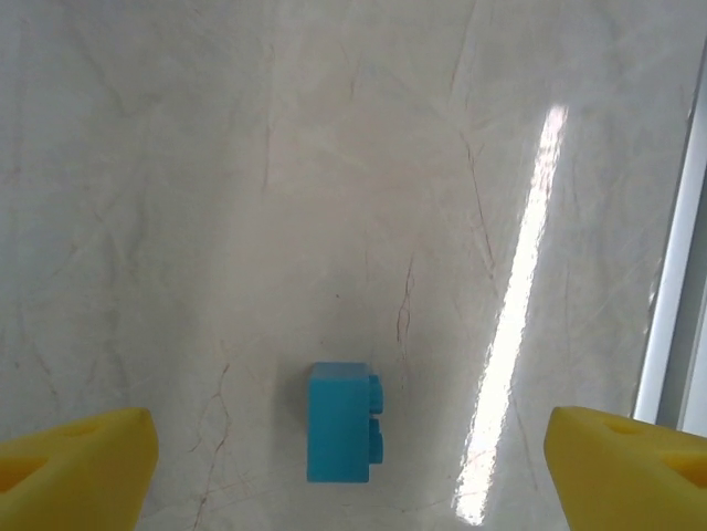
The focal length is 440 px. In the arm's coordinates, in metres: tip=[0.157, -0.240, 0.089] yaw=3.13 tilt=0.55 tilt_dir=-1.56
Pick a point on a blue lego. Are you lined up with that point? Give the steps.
Blue lego: pixel (345, 439)
Going straight down, the gripper lands at: (352, 394)
Error right in the image ~ -0.003 m
Error up in the image ~ -0.014 m
Image right, in the arm's axes = (cos(yaw), sin(yaw)) = (cos(3.13), sin(3.13)) = (-1.000, 0.012)
Image up, in the arm's axes = (-sin(yaw), cos(yaw)) = (-0.012, -1.000)
Move = error right * image right + error up * image up = -0.003 * (-1.000, 0.012) + (-0.014) * (-0.012, -1.000) = (0.003, 0.014) m
New position = tip + move = (0.157, -0.240) + (0.003, 0.014) = (0.160, -0.226) m
Length of the move = sqrt(0.003**2 + 0.014**2) = 0.014 m
Lined up (within 0.02 m)? 0.014 < 0.02, so yes
